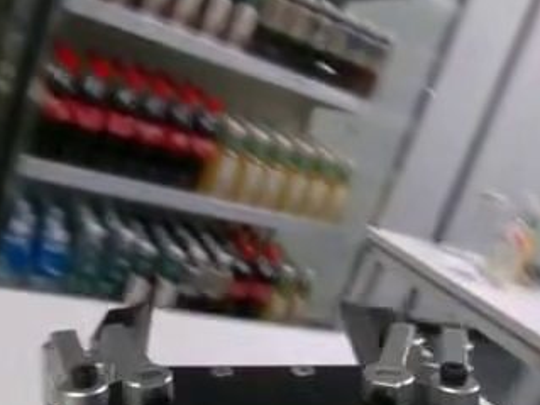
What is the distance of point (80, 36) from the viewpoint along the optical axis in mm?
1365

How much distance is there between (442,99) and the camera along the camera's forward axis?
2.540m

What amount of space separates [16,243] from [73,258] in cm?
13.7

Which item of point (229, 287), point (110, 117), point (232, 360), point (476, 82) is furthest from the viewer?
point (476, 82)

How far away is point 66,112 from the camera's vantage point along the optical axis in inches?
45.18

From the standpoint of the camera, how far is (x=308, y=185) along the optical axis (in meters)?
1.515

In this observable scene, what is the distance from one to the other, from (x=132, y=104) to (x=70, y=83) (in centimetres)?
14.7

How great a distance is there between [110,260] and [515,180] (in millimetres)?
2331

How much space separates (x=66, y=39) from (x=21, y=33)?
389 millimetres

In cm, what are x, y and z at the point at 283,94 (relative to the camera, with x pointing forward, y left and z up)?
(177.1, -3.9, 34.4)

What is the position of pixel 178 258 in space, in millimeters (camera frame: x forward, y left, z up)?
(1371, 228, -137)

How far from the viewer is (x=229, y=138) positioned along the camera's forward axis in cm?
136.5

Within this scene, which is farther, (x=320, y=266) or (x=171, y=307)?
(x=320, y=266)

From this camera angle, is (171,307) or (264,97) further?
(264,97)

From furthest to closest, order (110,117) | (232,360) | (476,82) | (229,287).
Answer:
1. (476,82)
2. (229,287)
3. (110,117)
4. (232,360)

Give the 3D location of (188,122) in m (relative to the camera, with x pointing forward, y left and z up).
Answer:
(1.305, 0.194, 0.188)

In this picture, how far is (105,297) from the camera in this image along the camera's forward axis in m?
1.305

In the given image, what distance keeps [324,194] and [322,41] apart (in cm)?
40.3

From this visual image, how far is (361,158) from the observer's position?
1.605 meters

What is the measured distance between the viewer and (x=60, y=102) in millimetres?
1135

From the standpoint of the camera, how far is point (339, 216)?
160.4 centimetres

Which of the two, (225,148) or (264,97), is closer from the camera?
(225,148)

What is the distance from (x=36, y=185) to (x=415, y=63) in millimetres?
1041
